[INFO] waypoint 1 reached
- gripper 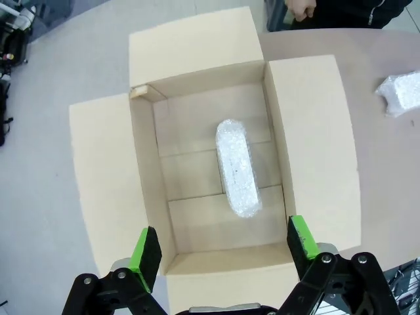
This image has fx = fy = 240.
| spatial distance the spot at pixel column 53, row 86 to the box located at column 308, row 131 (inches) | 73.2 |
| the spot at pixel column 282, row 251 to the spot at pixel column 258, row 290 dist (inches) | 3.7 |
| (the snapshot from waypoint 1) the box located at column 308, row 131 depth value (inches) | 14.0 |
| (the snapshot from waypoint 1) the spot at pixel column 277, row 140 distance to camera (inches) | 17.2 |
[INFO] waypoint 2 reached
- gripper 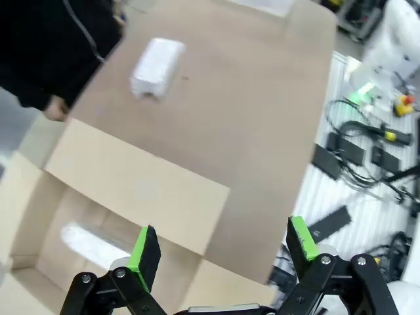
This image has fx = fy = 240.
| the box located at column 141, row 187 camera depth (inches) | 15.3 |
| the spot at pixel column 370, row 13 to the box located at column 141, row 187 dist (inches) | 97.7 |
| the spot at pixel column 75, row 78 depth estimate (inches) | 23.5 |
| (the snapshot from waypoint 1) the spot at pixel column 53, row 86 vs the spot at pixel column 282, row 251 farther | spot at pixel column 53, row 86 |
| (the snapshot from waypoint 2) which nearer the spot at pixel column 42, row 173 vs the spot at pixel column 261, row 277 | spot at pixel column 42, row 173 |
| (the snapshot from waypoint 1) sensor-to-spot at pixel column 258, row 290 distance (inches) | 14.7 |
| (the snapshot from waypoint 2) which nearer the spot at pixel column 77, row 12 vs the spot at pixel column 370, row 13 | spot at pixel column 77, row 12 |
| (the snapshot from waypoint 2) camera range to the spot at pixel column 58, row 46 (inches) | 19.0 |
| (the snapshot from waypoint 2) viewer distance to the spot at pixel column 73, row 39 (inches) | 19.9 |
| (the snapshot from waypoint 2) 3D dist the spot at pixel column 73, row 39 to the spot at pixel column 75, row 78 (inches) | 5.0 |
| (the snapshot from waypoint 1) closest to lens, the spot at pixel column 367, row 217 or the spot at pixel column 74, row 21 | spot at pixel column 367, row 217 |
